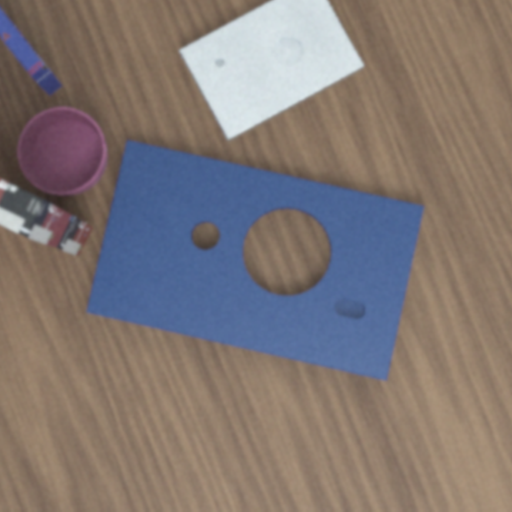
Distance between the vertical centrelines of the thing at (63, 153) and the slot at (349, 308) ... 5 inches
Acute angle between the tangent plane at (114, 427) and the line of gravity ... 90 degrees
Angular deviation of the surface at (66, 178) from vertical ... 90 degrees
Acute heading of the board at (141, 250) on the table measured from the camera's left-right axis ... 13 degrees
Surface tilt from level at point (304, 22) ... 0 degrees
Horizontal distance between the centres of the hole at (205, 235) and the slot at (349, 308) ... 3 inches
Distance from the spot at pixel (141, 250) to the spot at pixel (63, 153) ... 2 inches
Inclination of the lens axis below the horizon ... 86 degrees
